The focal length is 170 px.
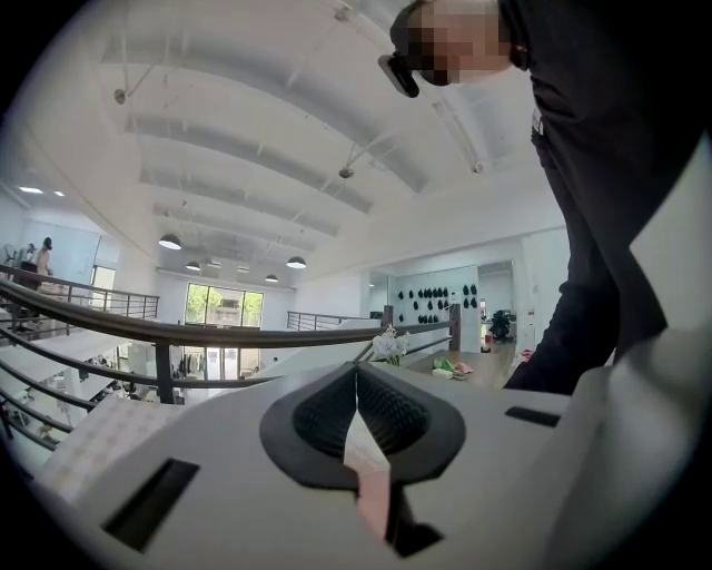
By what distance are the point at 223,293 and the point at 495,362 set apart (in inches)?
331.48

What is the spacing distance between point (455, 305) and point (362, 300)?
2.506 metres

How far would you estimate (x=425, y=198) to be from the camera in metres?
3.035

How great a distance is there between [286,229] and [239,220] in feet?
4.760

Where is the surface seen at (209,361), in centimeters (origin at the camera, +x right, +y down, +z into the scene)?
(-631.8, 344.0, 561.7)

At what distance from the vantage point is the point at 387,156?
245.0 cm

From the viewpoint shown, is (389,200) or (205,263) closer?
(389,200)

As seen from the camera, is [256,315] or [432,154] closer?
[432,154]

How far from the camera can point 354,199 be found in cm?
377.3

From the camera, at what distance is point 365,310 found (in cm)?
456.1

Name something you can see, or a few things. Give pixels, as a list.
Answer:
- thin pink strip (367, 479)

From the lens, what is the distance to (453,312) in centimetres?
241.2

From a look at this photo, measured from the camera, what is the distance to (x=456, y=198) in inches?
100.86

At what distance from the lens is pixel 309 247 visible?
6067 mm

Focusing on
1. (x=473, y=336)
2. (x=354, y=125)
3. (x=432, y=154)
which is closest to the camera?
(x=354, y=125)

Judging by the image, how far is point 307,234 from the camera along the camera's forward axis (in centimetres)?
527.1

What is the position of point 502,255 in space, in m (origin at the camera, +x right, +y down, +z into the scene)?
(3.497, -0.643, 3.221)

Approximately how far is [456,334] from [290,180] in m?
4.240
